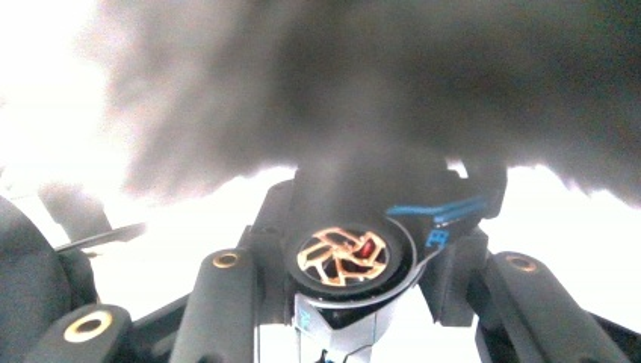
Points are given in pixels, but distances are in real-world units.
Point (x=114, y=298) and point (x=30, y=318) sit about 7.1 centimeters from each other.
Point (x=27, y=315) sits 22.1 centimeters from the camera.
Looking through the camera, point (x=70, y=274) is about 29.4 centimeters away.
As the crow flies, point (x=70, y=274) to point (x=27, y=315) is 7.8 centimeters.
